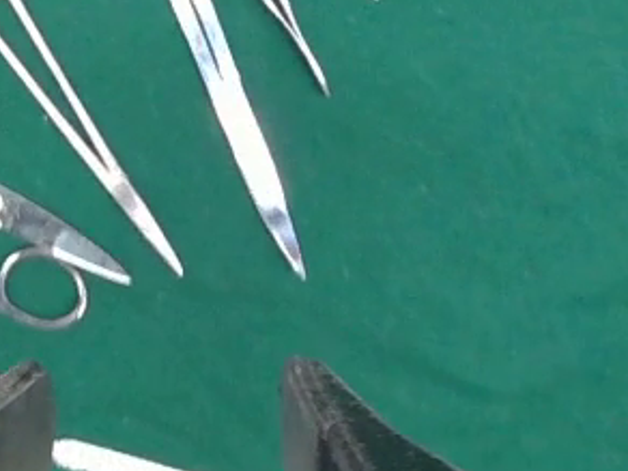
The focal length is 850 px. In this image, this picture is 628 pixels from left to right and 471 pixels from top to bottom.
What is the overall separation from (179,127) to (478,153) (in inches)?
3.94

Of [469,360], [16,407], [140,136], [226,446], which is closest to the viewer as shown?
[16,407]

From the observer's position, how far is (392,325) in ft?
0.953

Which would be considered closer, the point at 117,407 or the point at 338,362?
the point at 117,407

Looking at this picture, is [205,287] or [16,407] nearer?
[16,407]

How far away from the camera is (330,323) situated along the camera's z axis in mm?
283

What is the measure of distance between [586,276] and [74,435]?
0.185 metres

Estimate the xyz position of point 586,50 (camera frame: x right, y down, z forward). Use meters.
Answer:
(0.089, -0.061, 0.293)

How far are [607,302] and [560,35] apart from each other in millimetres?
96

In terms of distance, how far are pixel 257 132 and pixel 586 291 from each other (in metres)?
0.133

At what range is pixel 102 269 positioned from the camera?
257 millimetres

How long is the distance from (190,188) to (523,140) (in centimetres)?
11.3

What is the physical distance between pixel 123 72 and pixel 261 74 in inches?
1.66

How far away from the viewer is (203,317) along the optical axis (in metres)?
0.270

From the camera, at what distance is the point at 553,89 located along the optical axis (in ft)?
0.960

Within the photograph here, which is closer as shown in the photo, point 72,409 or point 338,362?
point 72,409

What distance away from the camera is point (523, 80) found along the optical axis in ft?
0.947

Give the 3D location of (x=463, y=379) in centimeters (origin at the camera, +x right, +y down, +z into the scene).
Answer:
(5.2, 5.1, 30.2)

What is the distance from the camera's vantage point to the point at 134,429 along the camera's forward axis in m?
0.269

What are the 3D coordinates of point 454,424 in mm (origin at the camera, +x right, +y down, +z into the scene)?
(49, 67, 305)

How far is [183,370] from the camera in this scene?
10.66 inches

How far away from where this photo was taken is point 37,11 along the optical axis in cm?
23.9

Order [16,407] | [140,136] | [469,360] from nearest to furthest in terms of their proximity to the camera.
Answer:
1. [16,407]
2. [140,136]
3. [469,360]
